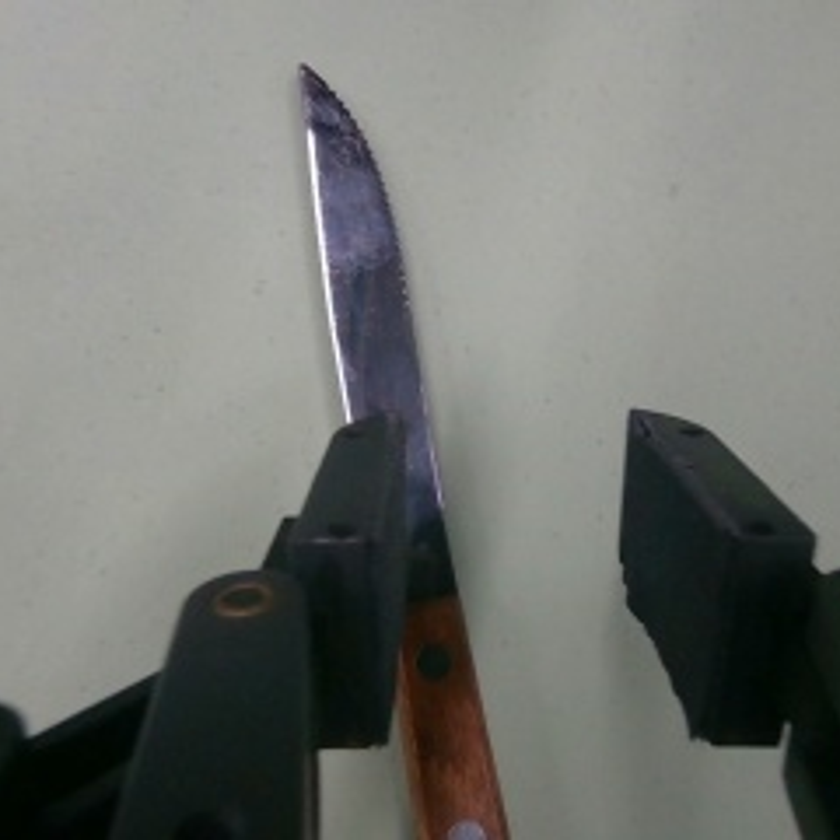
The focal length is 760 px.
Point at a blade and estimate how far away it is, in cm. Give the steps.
Pixel: (369, 313)
Opposite edges: (332, 338), (411, 325)
Size in the image = √((411 - 332)² + (338 - 325)²) = 80 px
Physical size ≈ 1.6 cm
Depth = focal length · physical size / size in the image = 760 · 1.6 / 80 = 15.2 cm
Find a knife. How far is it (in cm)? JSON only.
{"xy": [442, 719], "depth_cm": 11.0}
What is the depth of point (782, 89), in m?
0.181
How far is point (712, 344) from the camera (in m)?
0.162
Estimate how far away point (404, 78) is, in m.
0.173
